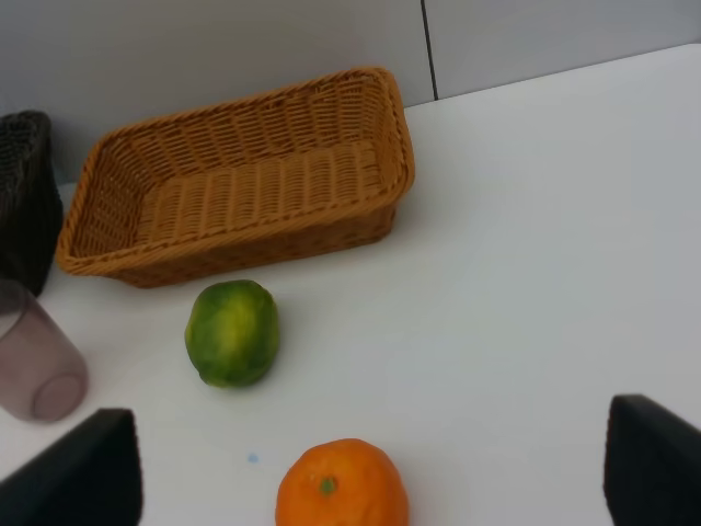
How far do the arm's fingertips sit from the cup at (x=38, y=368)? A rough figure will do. 35 centimetres.
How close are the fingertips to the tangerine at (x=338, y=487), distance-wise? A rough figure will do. 20 centimetres.
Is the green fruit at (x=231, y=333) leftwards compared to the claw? Yes.
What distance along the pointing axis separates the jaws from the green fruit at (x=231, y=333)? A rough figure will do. 26 centimetres.
